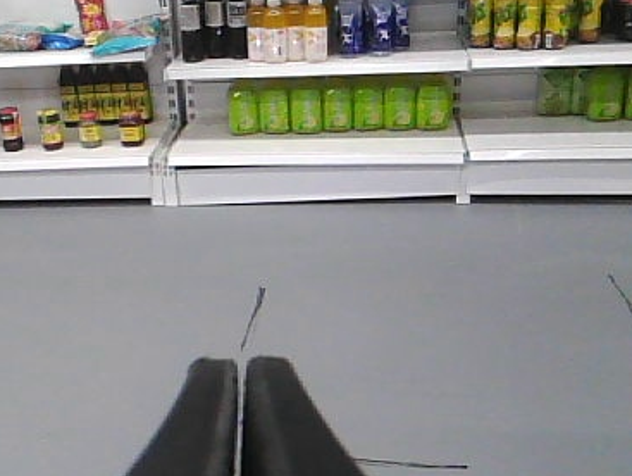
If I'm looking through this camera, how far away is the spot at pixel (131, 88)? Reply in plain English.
Seen from the camera, the spot at pixel (131, 88) lies at a depth of 106.6 inches.

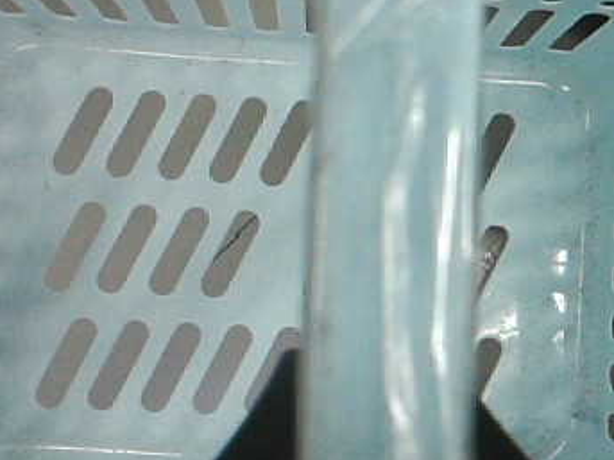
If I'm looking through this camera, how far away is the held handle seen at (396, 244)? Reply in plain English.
Seen from the camera, the held handle seen at (396, 244) lies at a depth of 3.0 inches.

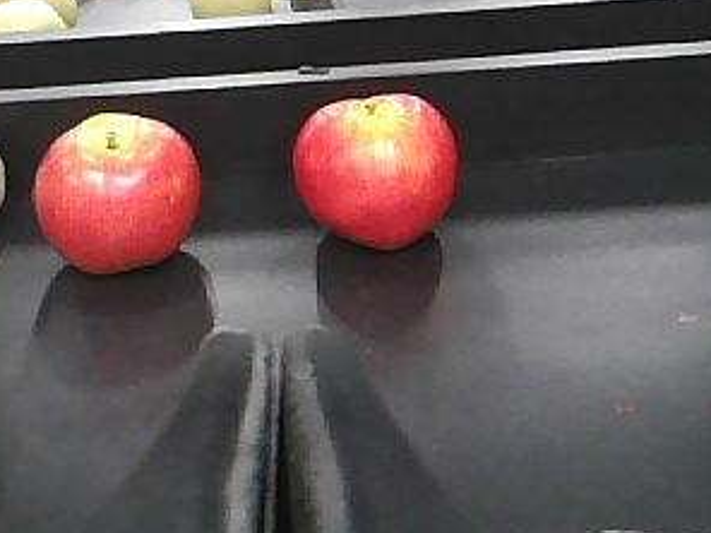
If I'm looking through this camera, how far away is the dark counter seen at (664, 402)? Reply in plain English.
Seen from the camera, the dark counter seen at (664, 402) lies at a depth of 22.8 inches.

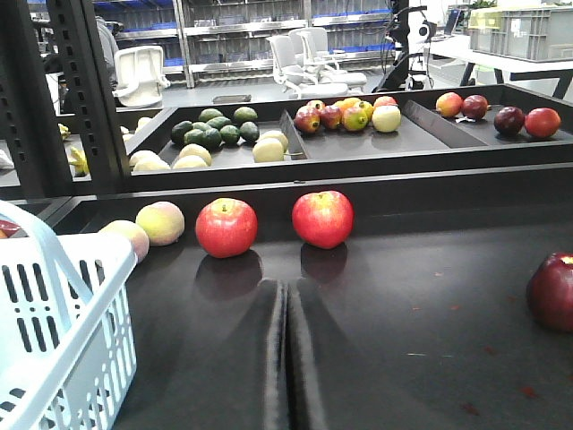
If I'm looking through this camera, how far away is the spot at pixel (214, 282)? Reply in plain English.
Seen from the camera, the spot at pixel (214, 282) lies at a depth of 25.5 inches.

